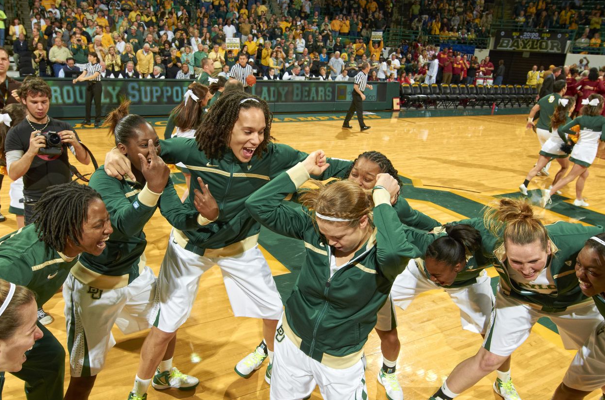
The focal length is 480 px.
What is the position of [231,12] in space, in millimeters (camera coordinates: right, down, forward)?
(-2594, -6860, 17700)

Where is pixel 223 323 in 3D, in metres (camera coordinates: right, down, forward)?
(-0.67, 1.04, 4.03)

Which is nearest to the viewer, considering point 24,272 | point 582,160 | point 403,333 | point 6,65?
point 24,272

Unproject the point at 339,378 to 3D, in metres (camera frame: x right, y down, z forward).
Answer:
(0.17, 0.82, 2.20)

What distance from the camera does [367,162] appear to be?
288 cm

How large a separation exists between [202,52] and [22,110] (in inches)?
427

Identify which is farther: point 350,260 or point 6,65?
point 6,65

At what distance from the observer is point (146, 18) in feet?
51.3

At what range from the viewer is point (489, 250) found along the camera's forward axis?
2.69m

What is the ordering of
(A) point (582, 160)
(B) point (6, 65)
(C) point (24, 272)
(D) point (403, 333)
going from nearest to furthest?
(C) point (24, 272)
(D) point (403, 333)
(B) point (6, 65)
(A) point (582, 160)

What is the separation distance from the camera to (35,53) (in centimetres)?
1256

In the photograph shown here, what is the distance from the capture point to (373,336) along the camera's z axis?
398 cm

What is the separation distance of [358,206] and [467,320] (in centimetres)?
177

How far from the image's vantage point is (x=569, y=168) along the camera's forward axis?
10042 millimetres

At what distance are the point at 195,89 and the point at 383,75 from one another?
1365 cm

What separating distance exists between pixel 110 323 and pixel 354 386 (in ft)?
4.60

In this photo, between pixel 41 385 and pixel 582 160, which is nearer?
pixel 41 385

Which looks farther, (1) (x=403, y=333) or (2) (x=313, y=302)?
(1) (x=403, y=333)

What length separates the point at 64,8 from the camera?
49.0 ft

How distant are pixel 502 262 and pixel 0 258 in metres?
2.54

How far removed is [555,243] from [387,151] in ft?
25.7

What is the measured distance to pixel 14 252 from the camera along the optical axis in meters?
2.08

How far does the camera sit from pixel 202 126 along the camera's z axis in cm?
299
